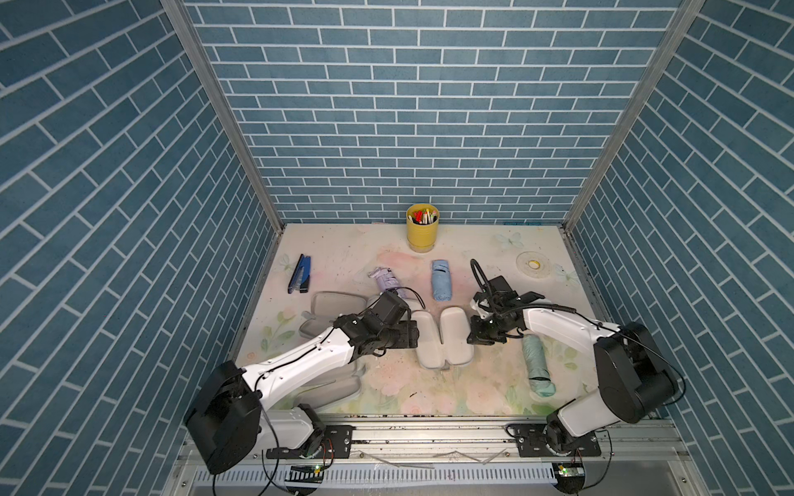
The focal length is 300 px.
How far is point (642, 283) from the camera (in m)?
0.88
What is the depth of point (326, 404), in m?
0.77
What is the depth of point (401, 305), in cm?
64.9
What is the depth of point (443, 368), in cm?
84.4
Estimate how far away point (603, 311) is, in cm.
105.5
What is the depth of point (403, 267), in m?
1.11
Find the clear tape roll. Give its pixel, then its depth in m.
(530, 263), 1.116 m
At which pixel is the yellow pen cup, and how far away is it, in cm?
(423, 241), 112.0 cm
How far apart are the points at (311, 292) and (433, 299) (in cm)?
41.5
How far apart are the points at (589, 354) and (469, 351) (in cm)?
40.6
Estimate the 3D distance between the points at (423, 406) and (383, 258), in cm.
52.3
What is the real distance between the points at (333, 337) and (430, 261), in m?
0.61
